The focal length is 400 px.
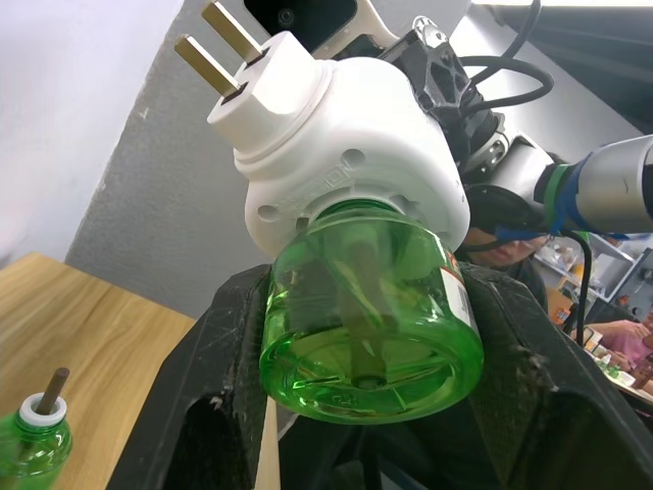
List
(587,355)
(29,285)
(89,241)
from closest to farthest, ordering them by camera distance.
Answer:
(587,355) < (29,285) < (89,241)

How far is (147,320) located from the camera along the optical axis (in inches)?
17.43

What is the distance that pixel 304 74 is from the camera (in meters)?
0.097

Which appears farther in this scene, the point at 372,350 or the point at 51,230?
the point at 51,230

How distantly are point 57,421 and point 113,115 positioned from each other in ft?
1.490

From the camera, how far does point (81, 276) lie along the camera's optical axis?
0.450 metres

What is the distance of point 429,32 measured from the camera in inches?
5.49

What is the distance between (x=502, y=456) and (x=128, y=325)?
1.391 feet

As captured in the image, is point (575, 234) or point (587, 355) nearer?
point (587, 355)

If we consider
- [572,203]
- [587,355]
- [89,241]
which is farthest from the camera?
[89,241]

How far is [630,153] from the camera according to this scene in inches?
9.74

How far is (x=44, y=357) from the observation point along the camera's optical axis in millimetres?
323

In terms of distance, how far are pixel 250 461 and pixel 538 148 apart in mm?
312

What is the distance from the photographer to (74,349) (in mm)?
348

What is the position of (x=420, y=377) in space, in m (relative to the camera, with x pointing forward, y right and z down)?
(0.078, 0.019, 0.027)

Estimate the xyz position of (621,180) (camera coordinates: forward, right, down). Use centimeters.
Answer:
(24.6, 18.3, -3.7)

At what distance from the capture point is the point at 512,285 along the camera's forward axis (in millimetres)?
77

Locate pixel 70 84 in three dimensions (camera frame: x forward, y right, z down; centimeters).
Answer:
(41.8, -26.3, -16.2)

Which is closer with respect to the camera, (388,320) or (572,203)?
(388,320)

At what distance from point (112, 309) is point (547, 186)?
0.423 metres

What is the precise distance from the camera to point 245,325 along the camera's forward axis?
2.77 inches

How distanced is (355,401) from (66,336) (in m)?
0.363

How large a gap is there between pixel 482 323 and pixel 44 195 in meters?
0.543
